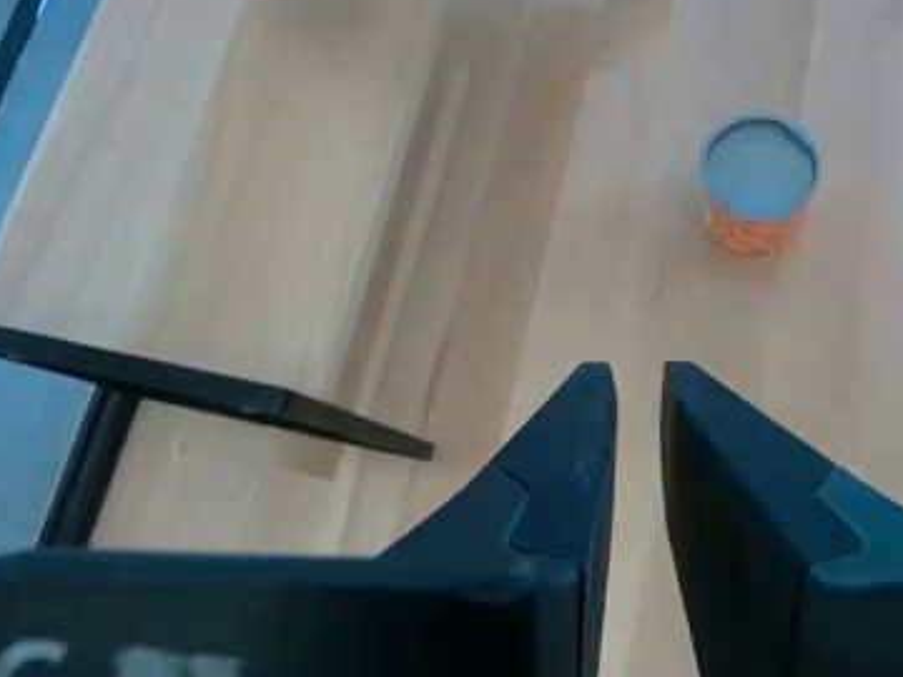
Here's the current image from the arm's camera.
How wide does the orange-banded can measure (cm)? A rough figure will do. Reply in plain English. To fit around the orange-banded can, the fingers should spread 6 cm.
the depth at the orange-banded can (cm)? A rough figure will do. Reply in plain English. The orange-banded can is at a depth of 45 cm.
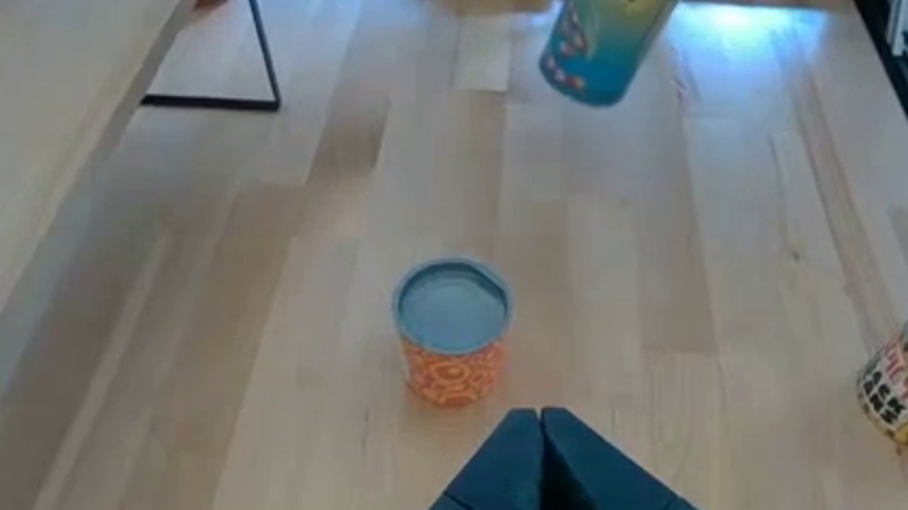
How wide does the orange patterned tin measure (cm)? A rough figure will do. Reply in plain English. To fit around the orange patterned tin, the fingers should spread 6 cm.
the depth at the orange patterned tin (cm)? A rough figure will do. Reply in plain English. The orange patterned tin is at a depth of 38 cm.
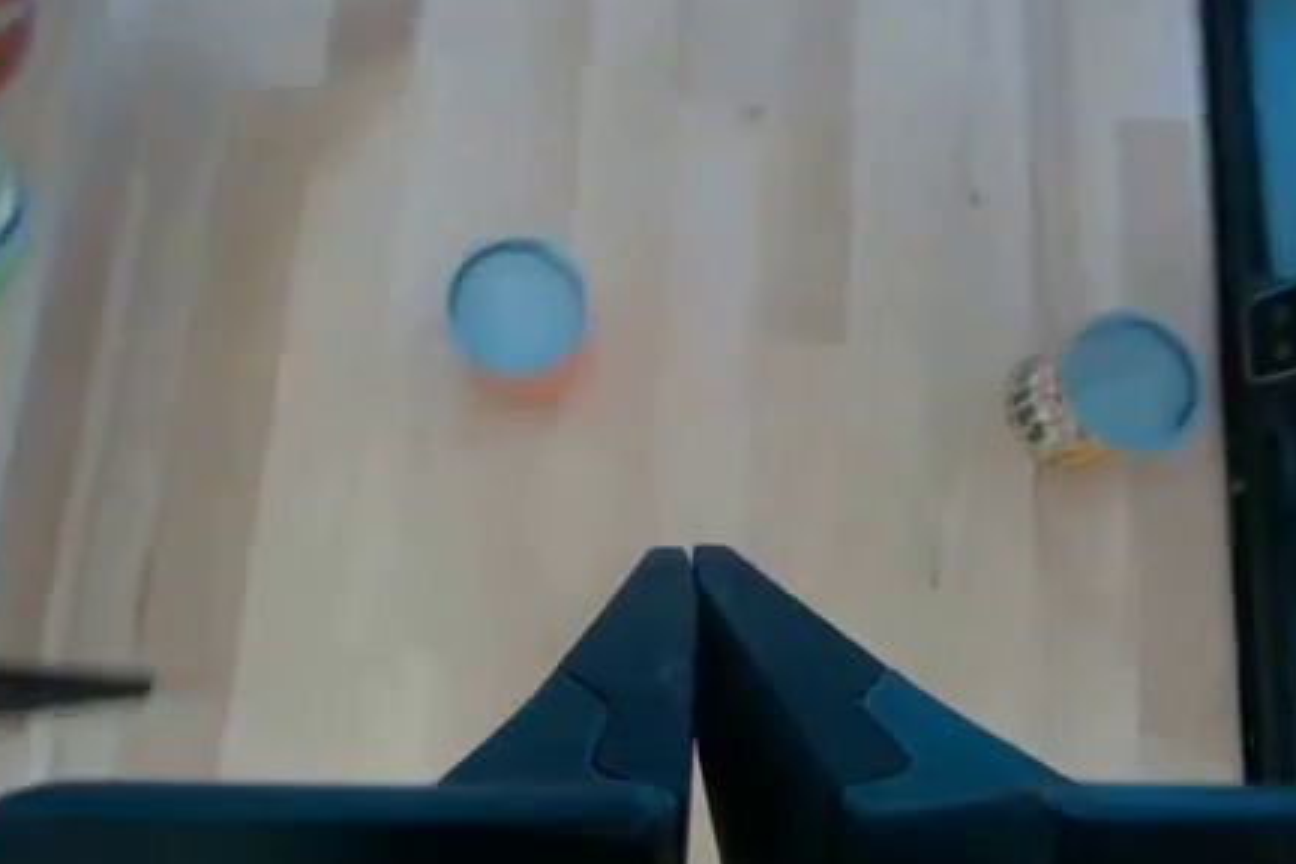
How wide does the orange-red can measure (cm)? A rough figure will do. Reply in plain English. To fit around the orange-red can, the fingers should spread 6 cm.
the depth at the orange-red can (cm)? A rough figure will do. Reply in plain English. The orange-red can is at a depth of 44 cm.
